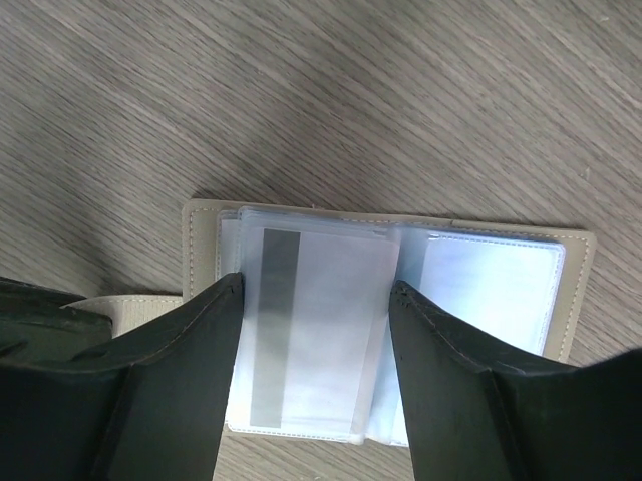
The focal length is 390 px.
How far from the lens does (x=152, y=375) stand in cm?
7.0

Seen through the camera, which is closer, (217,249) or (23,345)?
(23,345)

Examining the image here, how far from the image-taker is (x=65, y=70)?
0.136m

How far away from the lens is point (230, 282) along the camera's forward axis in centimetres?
13.5

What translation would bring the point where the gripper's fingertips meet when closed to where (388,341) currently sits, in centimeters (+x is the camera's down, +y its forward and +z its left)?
(2.2, 0.6, -2.9)

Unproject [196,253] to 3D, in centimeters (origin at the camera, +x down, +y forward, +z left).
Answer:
(0.5, 15.5, 5.0)

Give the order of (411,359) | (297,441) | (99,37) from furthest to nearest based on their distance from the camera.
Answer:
1. (297,441)
2. (99,37)
3. (411,359)

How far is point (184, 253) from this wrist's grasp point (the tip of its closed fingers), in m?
0.054

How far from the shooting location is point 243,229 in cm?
14.5

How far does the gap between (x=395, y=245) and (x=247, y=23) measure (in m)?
0.093

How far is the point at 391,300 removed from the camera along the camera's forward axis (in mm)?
142

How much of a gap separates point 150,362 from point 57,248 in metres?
0.114

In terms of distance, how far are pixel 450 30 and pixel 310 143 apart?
0.202 feet

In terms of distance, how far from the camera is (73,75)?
0.137 meters

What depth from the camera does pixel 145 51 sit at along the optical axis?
0.135 metres

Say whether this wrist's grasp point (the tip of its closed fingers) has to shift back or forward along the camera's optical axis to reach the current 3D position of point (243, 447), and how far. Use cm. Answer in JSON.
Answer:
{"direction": "forward", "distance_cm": 3.3}

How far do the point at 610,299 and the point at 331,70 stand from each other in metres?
0.146

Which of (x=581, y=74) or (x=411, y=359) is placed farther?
(x=581, y=74)

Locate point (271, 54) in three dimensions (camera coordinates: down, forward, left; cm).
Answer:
(-6.4, 13.5, 1.8)

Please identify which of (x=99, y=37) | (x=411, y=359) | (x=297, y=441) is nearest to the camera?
(x=411, y=359)

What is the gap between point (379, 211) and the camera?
0.151m

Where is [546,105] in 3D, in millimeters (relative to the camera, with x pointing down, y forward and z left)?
(-49, 141, -81)

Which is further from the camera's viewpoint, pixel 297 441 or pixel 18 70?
pixel 297 441

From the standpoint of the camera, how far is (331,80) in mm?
138

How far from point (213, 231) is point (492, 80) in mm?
117

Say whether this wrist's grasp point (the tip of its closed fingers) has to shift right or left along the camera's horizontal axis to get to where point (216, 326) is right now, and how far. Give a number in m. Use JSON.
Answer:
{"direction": "left", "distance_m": 0.027}

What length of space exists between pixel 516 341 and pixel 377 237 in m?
0.077
